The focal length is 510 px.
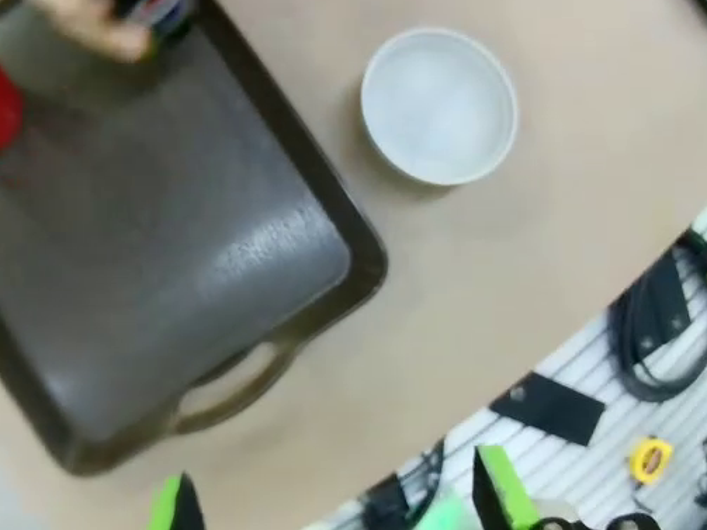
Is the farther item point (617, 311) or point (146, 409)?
point (617, 311)

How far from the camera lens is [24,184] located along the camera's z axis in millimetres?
316

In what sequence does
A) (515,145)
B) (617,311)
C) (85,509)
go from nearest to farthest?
(85,509)
(515,145)
(617,311)

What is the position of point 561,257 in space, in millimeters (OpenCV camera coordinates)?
(194, -7, 450)

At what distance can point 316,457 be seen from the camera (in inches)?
14.80

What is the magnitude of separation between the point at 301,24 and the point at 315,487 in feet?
1.208

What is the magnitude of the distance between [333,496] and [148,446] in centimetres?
15.1

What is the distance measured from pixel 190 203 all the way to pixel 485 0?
33.3cm

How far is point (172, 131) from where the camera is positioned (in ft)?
1.139

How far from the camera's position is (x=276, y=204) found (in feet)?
1.207

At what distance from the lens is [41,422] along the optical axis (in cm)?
31.2

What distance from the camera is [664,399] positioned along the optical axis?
66.5 centimetres

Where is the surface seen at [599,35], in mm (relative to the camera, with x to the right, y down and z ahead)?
(275, -250, 479)

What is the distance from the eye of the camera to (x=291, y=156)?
369 mm

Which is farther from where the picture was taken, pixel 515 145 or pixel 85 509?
pixel 515 145

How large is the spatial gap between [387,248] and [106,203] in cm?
21.4

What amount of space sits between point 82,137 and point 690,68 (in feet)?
2.270

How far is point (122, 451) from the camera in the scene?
12.96 inches

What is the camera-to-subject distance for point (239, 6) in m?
0.363

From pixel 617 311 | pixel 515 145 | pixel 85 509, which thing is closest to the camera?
pixel 85 509

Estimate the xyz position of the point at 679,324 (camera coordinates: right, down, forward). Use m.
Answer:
(0.489, 0.084, 0.652)

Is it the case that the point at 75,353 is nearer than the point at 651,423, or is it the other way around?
the point at 75,353

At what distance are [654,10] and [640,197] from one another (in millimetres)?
257
